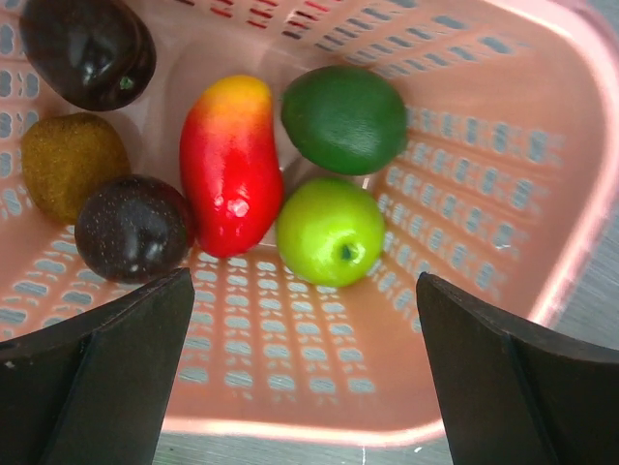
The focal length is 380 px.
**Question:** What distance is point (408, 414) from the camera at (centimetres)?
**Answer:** approximately 18.5 cm

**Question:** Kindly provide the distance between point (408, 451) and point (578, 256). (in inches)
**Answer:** approximately 15.1 in

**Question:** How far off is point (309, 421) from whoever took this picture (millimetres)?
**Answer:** approximately 174 mm

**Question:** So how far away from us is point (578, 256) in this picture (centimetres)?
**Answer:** approximately 16.3 cm

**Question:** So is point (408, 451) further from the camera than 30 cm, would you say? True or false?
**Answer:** true

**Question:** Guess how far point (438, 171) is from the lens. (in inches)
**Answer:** approximately 9.5 in

